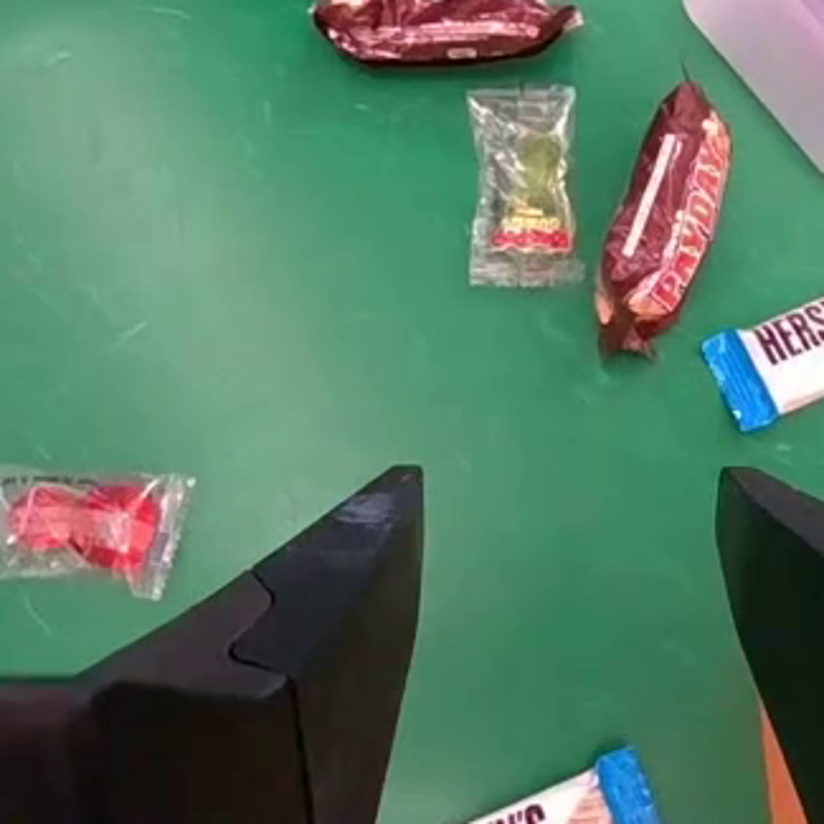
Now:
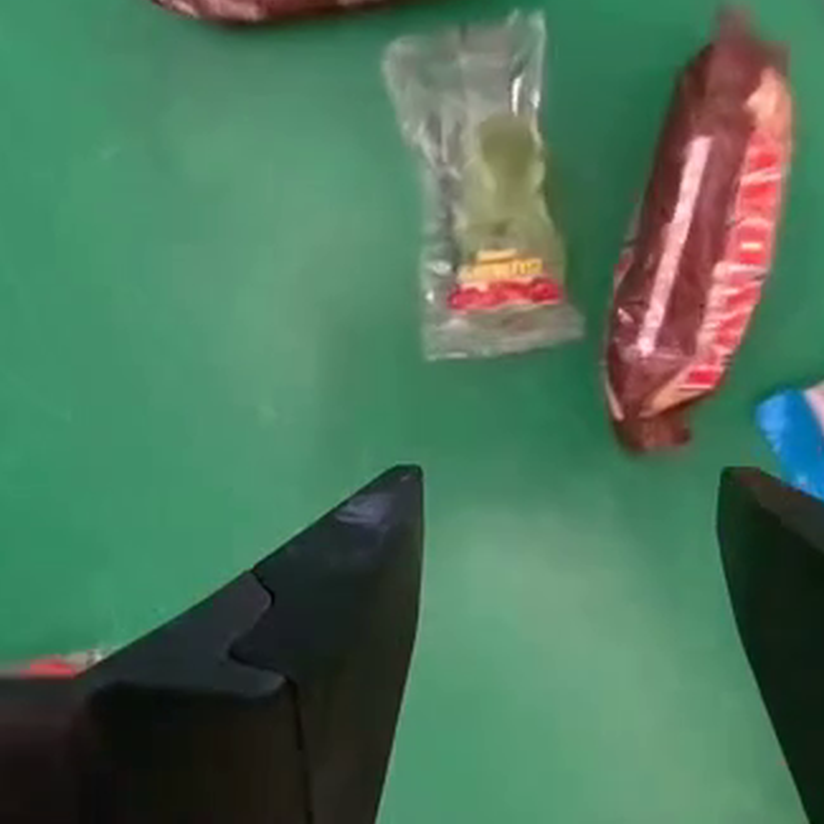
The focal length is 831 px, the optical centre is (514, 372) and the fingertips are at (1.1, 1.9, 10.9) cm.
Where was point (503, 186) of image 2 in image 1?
[538, 174]
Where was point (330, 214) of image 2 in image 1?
[418, 186]
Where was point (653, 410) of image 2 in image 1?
[631, 310]
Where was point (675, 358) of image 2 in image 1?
[648, 264]
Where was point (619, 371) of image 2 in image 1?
[607, 282]
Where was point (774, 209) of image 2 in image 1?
[715, 196]
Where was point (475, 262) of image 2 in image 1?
[514, 213]
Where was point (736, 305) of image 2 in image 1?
[690, 244]
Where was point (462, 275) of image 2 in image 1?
[504, 221]
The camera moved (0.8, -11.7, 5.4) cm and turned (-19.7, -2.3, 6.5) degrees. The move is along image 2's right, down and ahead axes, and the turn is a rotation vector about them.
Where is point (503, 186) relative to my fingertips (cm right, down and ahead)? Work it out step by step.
Match in image 1: (538, 174)
Lens distortion: small
Corrected for the turn = (538, 174) rotated by (19.7, 2.3, -6.5) degrees = (534, -174)
Parallax in y = -174 - 186 = -360 px
Pixels from centre = -174 - 372 = -546 px
Depth = (focal length · move down - pixels from centre · move ahead) / parallax = (831 · (-11.7) - (-546) · 5.4) / (-360) = (-9722.7 - (-2948.4)) / (-360) = -6774.3 / (-360) = 18.8 cm
Right of the camera = (x - centre x) · depth / focal length = (503 - 514) · 18.8 / 831 = -0.2 cm
Down from the camera = (y - centre y) · depth / focal length = (186 - 372) · 18.8 / 831 = -4.2 cm
Offset = (right, down, depth) - fingertips = (-0.2, -4.2, 18.8) - (1.1, 1.9, 10.9) = (-1.3, -6.1, 7.9) cm
Between the fingers? no
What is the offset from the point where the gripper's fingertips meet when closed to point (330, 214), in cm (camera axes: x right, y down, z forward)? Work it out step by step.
Match in image 1: (418, 186)
Lens distortion: small
Corrected for the turn = (418, 186) rotated by (19.7, 2.3, -6.5) degrees = (399, -138)
Parallax in y = -138 - 214 = -352 px
Pixels from centre = -138 - 372 = -510 px
Depth = (focal length · move down - pixels from centre · move ahead) / parallax = (831 · (-11.7) - (-510) · 5.4) / (-352) = (-9722.7 - (-2754)) / (-352) = -6968.7 / (-352) = 19.8 cm
Right of the camera = (x - centre x) · depth / focal length = (330 - 514) · 19.8 / 831 = -4.4 cm
Down from the camera = (y - centre y) · depth / focal length = (214 - 372) · 19.8 / 831 = -3.8 cm
Offset = (right, down, depth) - fingertips = (-4.4, -3.8, 19.8) - (1.1, 1.9, 10.9) = (-5.5, -5.7, 8.9) cm
Between the fingers? no
